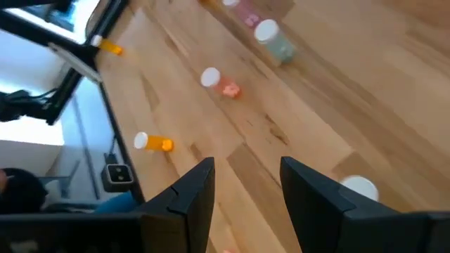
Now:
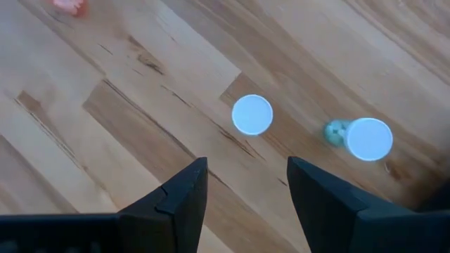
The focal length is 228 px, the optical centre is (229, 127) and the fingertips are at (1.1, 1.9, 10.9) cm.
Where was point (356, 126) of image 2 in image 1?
out of view
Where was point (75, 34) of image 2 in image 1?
[230, 110]
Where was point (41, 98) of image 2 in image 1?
[202, 149]
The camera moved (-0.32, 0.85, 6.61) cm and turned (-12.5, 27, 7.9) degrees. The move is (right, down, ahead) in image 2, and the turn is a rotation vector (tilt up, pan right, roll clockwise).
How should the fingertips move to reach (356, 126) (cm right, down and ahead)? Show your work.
Match in image 1: out of view, so can't triangulate
Depth ≈ 14.0 cm
Right of the camera = (x − centre x) × depth / focal length = (356 − 229) × 14.0 / 228 = 7.8 cm
Down from the camera = (y − centre y) × depth / focal length = (126 − 127) × 14.0 / 228 = -0.1 cm
From the fingertips = (right, down, depth) − fingertips = (7.8, -0.1, 14.0) − (1.1, 1.9, 10.9) = (6.7, -2.0, 3.1) cm
Between the fingers? no
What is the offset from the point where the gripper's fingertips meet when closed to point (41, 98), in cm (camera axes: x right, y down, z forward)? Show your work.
Match in image 1: (202, 149)
Lens distortion: small, but there's too little parallax to triangulate reliably
Depth ≈ 23.8 cm
Right of the camera ≈ -19.9 cm
Down from the camera ≈ -3.0 cm
From the fingertips = (right, down, depth) − fingertips = (-19.9, -3.0, 23.8) − (1.1, 1.9, 10.9) = (-21.0, -4.9, 12.9) cm
Between the fingers? no
